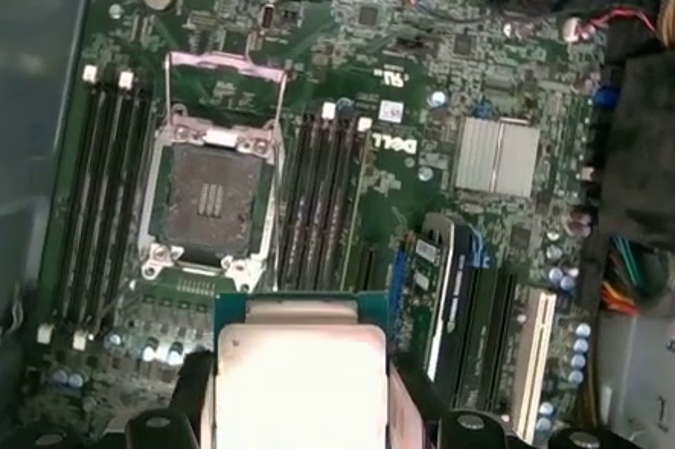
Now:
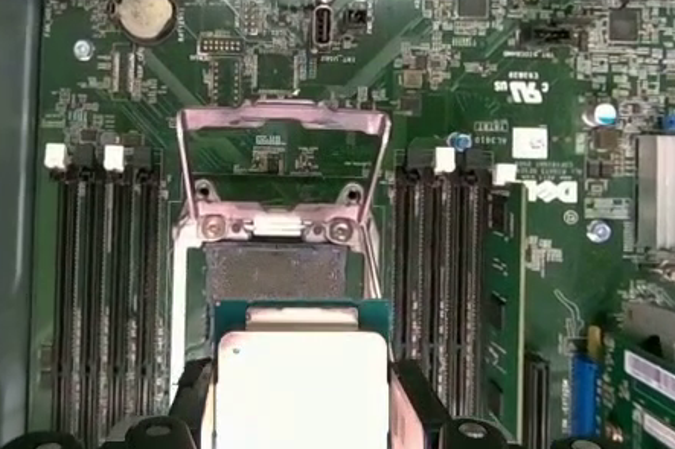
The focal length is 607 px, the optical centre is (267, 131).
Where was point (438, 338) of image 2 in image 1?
[312, 225]
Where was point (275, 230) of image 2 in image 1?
[219, 141]
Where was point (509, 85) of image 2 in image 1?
[383, 73]
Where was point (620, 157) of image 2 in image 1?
[447, 129]
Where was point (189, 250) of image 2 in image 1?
[164, 147]
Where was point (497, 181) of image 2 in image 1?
[359, 128]
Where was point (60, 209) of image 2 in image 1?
[86, 109]
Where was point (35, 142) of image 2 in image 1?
[77, 66]
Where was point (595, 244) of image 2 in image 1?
[422, 181]
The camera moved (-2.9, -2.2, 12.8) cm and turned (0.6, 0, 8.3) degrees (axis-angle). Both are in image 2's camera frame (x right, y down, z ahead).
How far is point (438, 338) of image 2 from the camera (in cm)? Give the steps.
Same point in image 1: (312, 225)
Lens distortion: small
With the camera's turn undone = (312, 225) rotated by (-0.6, 0, -8.3) degrees = (326, 224)
Disparity in y = 224 - 338 = -114 px
Pixels from centre = 224 - 131 = 93 px
Depth = (focal length * move down - pixels from centre * move ahead) / disparity = (607 * (-2.2) - 93 * 12.8) / (-114) = (-1335.4 - 1190.4) / (-114) = -2525.8 / (-114) = 22.2 cm
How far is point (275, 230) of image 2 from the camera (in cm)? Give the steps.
Same point in image 1: (219, 141)
Lens distortion: small
With the camera's turn undone = (219, 141) rotated by (-0.6, 0, -8.3) degrees = (221, 154)
Disparity in y = 154 - 230 = -76 px
Pixels from centre = 154 - 131 = 23 px
Depth = (focal length * move down - pixels from centre * move ahead) / disparity = (607 * (-2.2) - 23 * 12.8) / (-76) = (-1335.4 - 294.4) / (-76) = -1629.8 / (-76) = 21.4 cm
